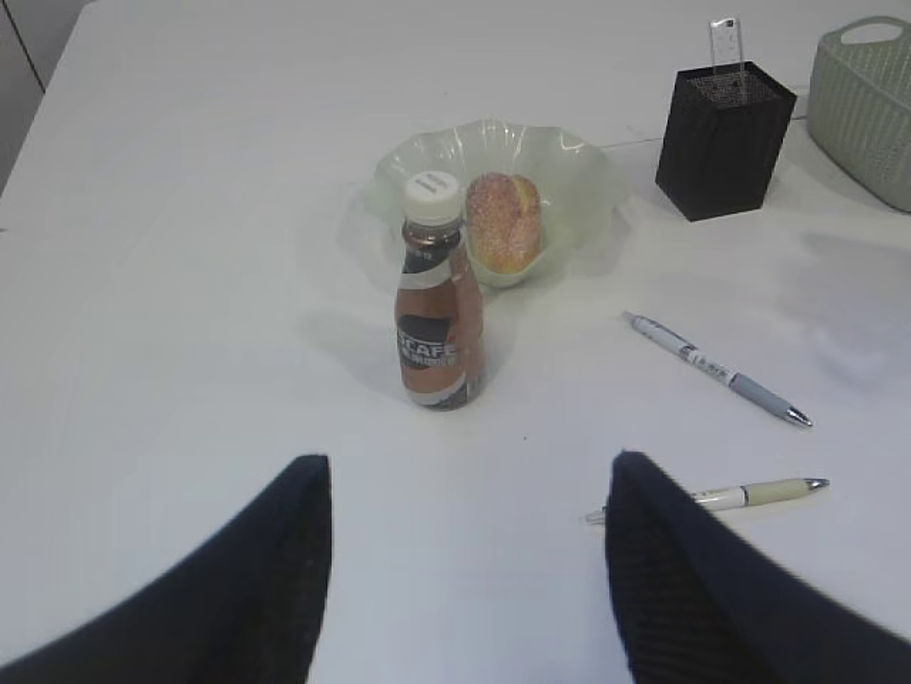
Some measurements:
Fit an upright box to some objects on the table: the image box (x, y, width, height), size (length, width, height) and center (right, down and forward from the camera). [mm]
- brown coffee bottle: [396, 171, 88, 238], [45, 42, 166], [-10, -17, 432] mm

